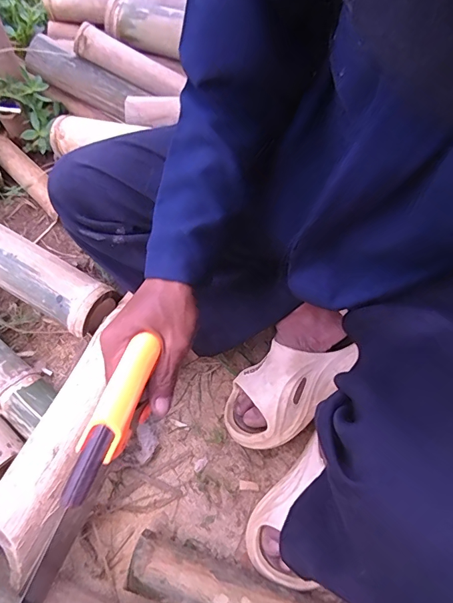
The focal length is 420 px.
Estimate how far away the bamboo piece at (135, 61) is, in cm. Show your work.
Opposite edges: (76, 34), (180, 93)
True size ≈ 21.9 cm
Size in pixels = sqrt((180 - 76)^2 + (93 - 34)^2) = 120 px
Distance from the camera = focal length * true size / size in pixels = 420 * 21.9 / 120 = 76.7 cm
